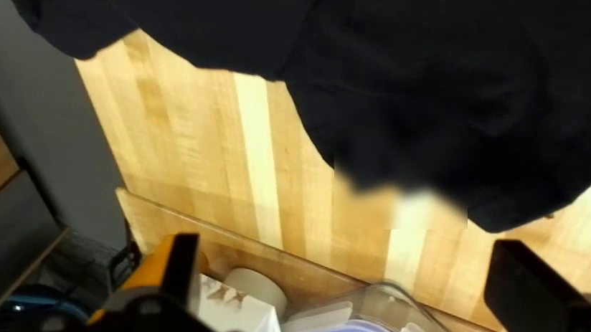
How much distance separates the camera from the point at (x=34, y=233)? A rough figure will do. 267 centimeters
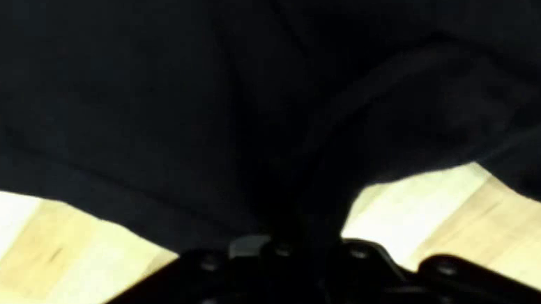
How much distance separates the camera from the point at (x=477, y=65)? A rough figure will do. 19 centimeters
